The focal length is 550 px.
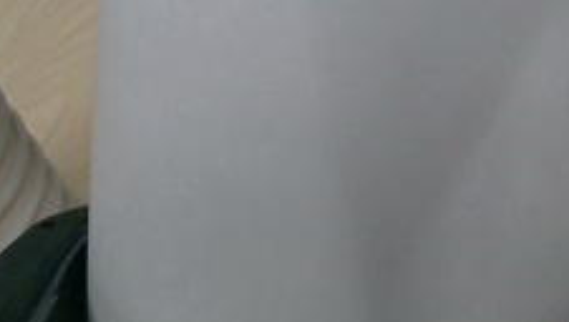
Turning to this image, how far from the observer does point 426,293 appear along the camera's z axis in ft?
0.191

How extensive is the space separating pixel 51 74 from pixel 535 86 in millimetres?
295

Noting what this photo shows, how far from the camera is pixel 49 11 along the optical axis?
348 millimetres

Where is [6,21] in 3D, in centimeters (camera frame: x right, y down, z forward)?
(-17.6, -8.8, 34.7)

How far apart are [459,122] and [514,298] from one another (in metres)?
0.022

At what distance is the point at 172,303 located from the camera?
63mm

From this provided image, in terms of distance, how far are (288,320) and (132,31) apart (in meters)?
0.037

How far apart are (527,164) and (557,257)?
0.013 meters

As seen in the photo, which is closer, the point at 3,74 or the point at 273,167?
the point at 273,167

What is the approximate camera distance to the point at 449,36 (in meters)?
0.052

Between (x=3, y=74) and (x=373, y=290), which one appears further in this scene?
(x=3, y=74)

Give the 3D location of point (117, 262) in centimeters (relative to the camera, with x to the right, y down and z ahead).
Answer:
(-2.1, 1.3, 6.8)

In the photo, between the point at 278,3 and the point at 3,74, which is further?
the point at 3,74

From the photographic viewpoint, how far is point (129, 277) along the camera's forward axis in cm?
6.7

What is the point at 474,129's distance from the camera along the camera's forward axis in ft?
0.179

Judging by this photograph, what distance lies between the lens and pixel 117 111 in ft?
0.217

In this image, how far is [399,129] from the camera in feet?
0.176

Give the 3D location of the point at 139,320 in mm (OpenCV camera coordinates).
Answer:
(-18, 20, 66)

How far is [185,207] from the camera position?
0.197ft

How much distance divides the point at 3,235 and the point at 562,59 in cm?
16.9
